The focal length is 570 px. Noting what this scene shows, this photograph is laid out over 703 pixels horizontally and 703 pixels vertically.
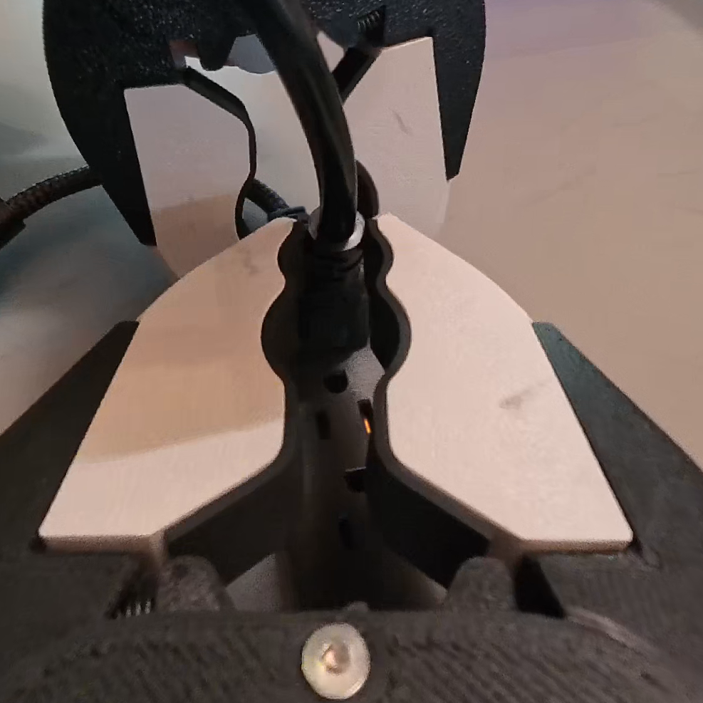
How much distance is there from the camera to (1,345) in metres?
0.19

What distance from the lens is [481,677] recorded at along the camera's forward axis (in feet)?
0.18

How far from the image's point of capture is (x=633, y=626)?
6.2 centimetres

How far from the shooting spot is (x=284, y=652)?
2.19 inches

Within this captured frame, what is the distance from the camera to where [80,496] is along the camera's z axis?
0.231 ft

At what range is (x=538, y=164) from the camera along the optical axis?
0.27 meters

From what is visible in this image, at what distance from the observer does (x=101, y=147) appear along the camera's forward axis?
12.3 centimetres

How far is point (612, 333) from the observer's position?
0.731 feet

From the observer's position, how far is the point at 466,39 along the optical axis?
0.426 feet
